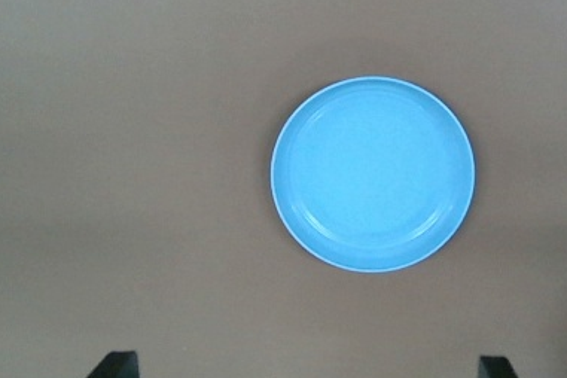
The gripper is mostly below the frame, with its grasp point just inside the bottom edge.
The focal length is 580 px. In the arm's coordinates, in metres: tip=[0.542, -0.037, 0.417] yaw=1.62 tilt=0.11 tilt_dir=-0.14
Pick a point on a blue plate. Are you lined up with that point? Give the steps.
Blue plate: at (372, 158)
Going straight down, the gripper lands at: (345, 128)
Gap right in the picture ≈ 0.027 m
Gap up in the picture ≈ -0.031 m
Picture right, in the arm's axes = (cos(yaw), sin(yaw)) = (cos(1.62), sin(1.62)) = (-0.049, 0.999)
Picture up, in the arm's axes = (-sin(yaw), cos(yaw)) = (-0.999, -0.049)
Move = gap right · picture right + gap up · picture up = 0.027 · (-0.049, 0.999) + (-0.031) · (-0.999, -0.049) = (0.030, 0.028) m
New position = tip + move = (0.542, -0.037) + (0.030, 0.028) = (0.572, -0.009) m
Distance to move = √(0.030² + 0.028²) = 0.041 m
Lined up (within 0.02 m)? 0.041 ≥ 0.02, so no
